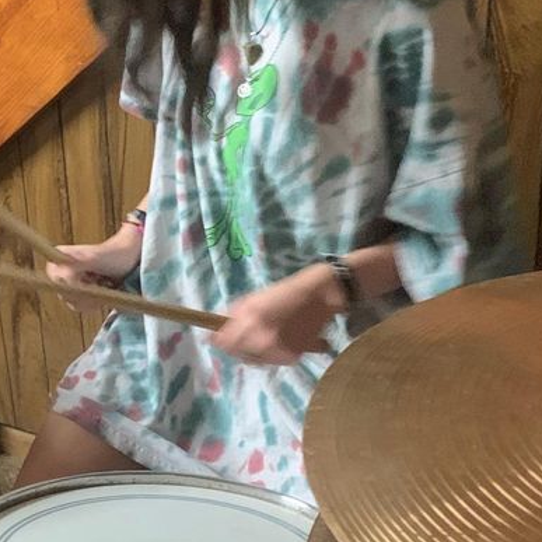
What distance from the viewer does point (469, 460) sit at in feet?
2.24

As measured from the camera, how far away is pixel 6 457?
1.90 meters

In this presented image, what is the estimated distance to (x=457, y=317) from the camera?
814 millimetres

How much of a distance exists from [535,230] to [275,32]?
1.37 ft

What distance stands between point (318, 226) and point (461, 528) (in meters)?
0.51

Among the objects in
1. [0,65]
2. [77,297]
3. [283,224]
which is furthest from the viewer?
[0,65]

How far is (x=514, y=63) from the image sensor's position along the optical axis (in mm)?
1241

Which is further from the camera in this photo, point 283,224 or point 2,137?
point 2,137

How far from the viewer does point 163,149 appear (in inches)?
47.1

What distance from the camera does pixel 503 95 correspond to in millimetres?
1267

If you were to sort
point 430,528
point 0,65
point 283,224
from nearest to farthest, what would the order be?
point 430,528 → point 283,224 → point 0,65

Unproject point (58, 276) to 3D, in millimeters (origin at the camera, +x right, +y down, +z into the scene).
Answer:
(-229, 6, 1212)

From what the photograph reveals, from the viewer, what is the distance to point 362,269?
107cm

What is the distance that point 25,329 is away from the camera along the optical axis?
1.78 metres

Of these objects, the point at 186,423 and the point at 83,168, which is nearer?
the point at 186,423

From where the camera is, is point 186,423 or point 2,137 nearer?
point 186,423

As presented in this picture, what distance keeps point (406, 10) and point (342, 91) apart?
96mm

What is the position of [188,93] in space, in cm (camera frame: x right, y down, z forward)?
(-8, -18, 115)

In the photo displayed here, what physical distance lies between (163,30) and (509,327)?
46cm

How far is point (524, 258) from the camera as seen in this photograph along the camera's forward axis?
1123mm

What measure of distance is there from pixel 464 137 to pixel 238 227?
257 mm

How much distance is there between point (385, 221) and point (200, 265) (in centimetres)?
21

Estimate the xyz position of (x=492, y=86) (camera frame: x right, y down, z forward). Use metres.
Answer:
(0.21, -0.17, 1.06)
